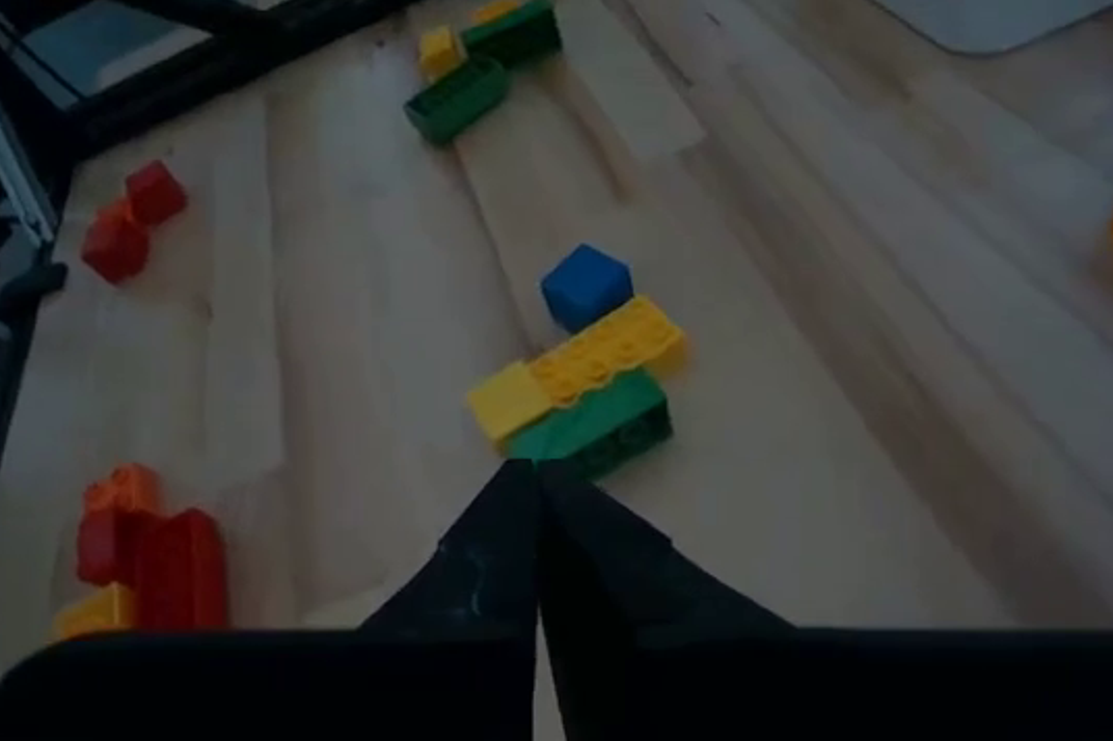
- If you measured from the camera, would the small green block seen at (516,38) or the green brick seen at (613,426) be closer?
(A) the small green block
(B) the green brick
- (B) the green brick
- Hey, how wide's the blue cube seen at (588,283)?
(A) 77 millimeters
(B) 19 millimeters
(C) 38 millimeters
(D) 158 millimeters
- (C) 38 millimeters
